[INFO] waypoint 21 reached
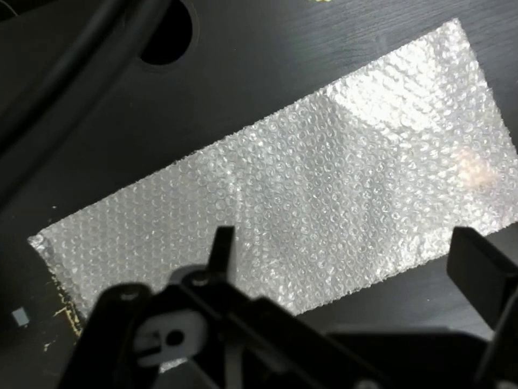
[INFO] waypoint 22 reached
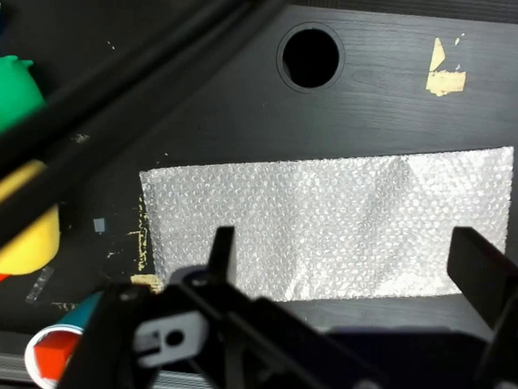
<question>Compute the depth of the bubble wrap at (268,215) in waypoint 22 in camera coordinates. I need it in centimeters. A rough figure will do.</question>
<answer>About 57 cm.</answer>
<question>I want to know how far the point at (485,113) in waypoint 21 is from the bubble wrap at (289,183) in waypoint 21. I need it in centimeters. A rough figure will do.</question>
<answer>About 22 cm.</answer>
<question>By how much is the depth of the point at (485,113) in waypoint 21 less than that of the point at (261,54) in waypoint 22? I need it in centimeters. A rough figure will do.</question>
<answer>11 cm.</answer>
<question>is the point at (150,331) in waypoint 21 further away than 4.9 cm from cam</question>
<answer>Yes.</answer>
